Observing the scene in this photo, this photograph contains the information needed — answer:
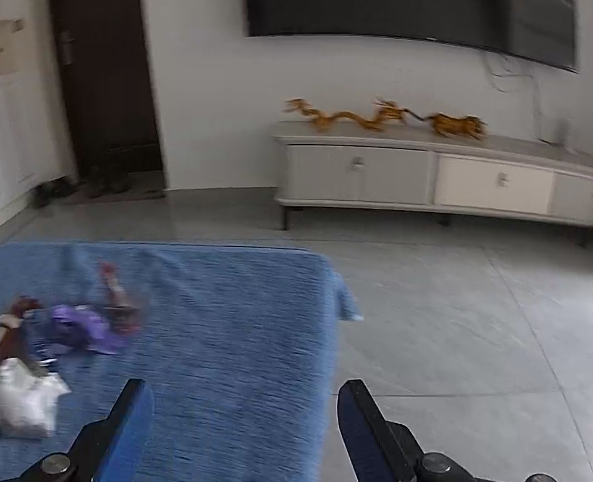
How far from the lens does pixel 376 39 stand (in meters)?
1.500

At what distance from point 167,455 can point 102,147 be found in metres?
2.638

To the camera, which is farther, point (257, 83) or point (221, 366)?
point (257, 83)

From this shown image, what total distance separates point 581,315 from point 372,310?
81.3 cm

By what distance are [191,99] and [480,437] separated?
5.608ft

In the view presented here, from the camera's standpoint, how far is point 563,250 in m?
1.526

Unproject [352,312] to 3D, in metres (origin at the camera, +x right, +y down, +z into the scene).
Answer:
(0.085, 0.106, 0.574)

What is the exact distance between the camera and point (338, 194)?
156.0 centimetres

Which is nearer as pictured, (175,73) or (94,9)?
(175,73)

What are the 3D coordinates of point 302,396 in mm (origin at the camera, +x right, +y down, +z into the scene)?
(7, 132, 315)

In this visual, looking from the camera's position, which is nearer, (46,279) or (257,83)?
(46,279)

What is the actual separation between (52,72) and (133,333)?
260.5 cm

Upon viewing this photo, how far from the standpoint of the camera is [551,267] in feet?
4.557

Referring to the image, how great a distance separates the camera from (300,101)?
1544 mm

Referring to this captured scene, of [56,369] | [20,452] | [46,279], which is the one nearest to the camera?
[20,452]

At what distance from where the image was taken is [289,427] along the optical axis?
11.27 inches

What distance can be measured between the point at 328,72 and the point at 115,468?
170.9 centimetres

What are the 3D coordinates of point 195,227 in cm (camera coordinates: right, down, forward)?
(-44.3, -6.6, 169.2)

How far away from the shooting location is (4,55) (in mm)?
1870

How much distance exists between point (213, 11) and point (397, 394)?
5.341ft

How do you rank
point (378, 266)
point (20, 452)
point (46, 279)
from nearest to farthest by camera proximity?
point (20, 452) → point (46, 279) → point (378, 266)

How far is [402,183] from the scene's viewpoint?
1521 mm

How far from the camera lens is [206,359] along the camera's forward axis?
0.355m
